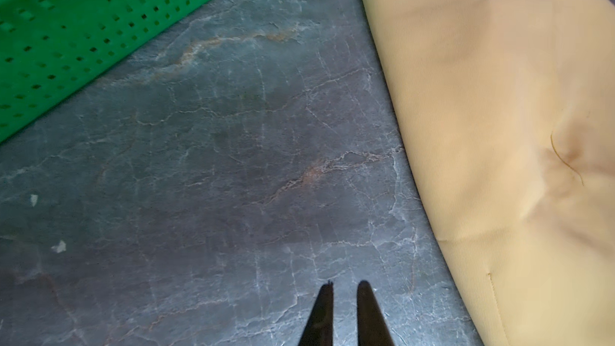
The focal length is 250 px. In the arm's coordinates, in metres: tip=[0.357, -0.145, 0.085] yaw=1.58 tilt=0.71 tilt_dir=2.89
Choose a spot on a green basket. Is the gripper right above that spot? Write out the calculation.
Green basket: pixel (77, 6)
Where the gripper would land: (320, 258)
Gap right in the picture ≈ -0.116 m
Gap up in the picture ≈ 0.111 m
Picture right, in the arm's axes = (cos(yaw), sin(yaw)) = (cos(1.58), sin(1.58)) = (-0.009, 1.000)
Picture up, in the arm's axes = (-sin(yaw), cos(yaw)) = (-1.000, -0.009)
Move = gap right * picture right + gap up * picture up = -0.116 * (-0.009, 1.000) + 0.111 * (-1.000, -0.009) = (-0.110, -0.117) m
Goal = tip + move = (0.357, -0.145) + (-0.110, -0.117) = (0.247, -0.262) m
Length of the move = sqrt((-0.110)^2 + (-0.117)^2) = 0.161 m
Lined up (within 0.02 m)? 0.161 >= 0.02, so no
